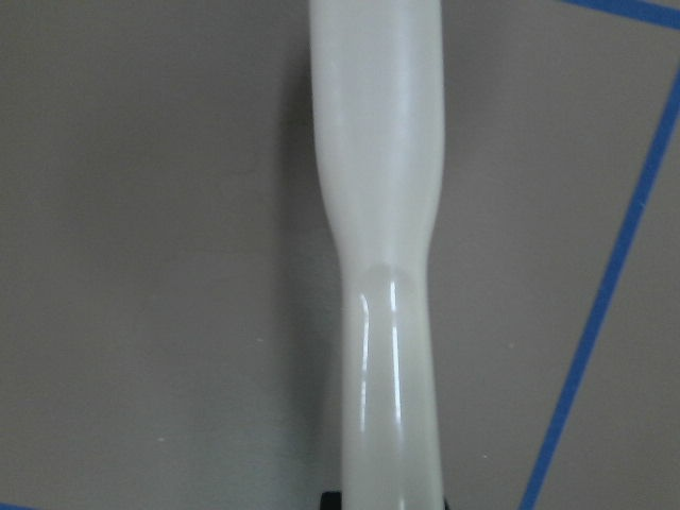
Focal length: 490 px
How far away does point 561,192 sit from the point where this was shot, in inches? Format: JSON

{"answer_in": 11.6}

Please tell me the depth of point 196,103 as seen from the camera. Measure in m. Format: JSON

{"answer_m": 0.283}

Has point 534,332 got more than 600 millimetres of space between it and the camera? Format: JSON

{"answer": false}

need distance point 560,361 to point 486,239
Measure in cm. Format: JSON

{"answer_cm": 9.8}

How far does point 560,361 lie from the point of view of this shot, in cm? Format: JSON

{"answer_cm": 32.1}

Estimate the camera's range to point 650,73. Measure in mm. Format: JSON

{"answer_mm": 279}

